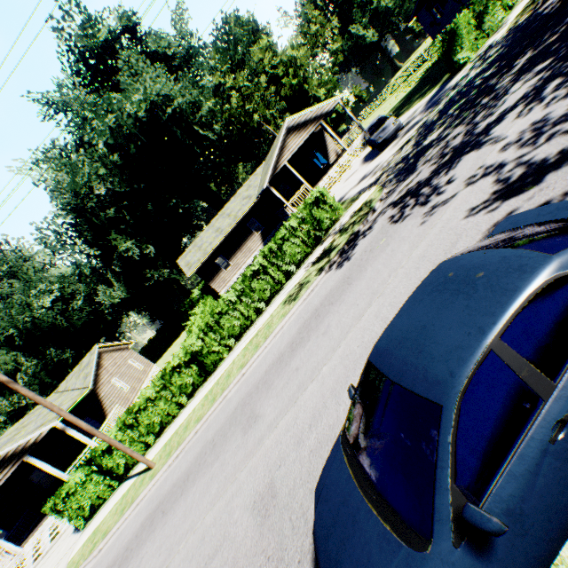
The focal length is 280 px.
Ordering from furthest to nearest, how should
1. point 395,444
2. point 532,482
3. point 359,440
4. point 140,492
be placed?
point 140,492 > point 359,440 > point 395,444 > point 532,482

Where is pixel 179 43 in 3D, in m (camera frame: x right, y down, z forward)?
(-16.59, -38.34, 45.19)

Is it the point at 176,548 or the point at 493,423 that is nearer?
the point at 493,423

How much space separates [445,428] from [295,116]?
26.6 meters

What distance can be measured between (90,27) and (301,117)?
38.1 m

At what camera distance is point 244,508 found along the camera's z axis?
5.75 metres

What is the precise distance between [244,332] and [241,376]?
4.38 meters

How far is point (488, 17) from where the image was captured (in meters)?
16.5

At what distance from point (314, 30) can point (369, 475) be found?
62.0 metres

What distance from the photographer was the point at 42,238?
36281mm

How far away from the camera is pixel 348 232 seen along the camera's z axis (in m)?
12.5

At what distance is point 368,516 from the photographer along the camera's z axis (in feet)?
8.49

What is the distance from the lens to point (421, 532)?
215 cm

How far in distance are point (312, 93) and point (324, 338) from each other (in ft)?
171

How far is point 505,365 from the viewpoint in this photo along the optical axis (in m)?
2.20

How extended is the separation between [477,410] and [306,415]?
181 inches

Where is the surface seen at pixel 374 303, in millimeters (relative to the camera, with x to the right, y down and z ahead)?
(2276, 500, 7105)

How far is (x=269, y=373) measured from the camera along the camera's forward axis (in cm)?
926

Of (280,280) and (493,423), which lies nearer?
(493,423)

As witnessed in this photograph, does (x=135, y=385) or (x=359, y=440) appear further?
(x=135, y=385)

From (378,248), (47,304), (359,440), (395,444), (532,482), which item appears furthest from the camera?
(47,304)

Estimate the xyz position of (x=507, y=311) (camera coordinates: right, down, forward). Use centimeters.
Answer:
(180, 22, 229)

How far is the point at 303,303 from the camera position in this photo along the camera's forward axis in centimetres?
1120
